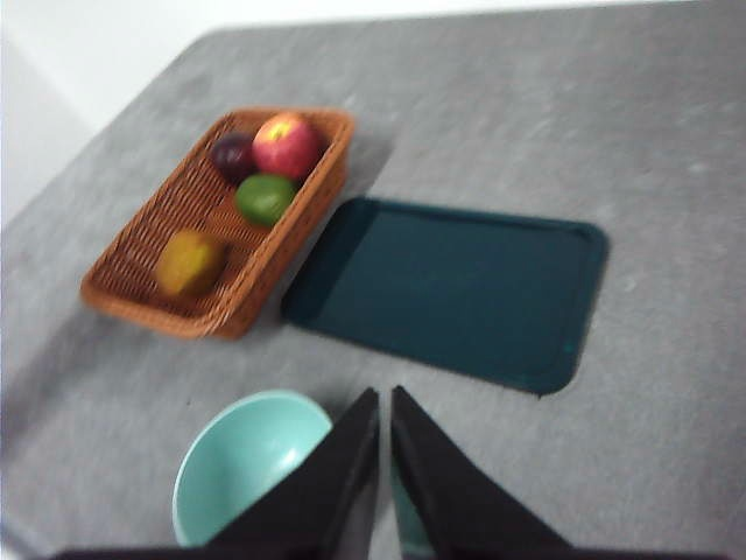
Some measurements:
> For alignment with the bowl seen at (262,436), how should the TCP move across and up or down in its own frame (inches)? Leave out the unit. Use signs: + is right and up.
-3.6, -7.3
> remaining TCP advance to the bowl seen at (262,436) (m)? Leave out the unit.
0.227
